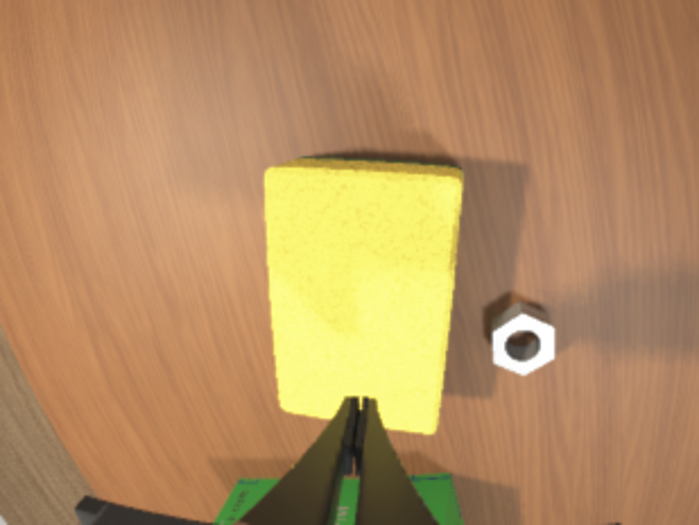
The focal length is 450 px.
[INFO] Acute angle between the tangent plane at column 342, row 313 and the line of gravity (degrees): 90
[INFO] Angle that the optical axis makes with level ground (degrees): 65
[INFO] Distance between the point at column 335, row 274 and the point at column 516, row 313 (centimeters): 8
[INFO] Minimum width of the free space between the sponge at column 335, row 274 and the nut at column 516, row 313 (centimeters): 2
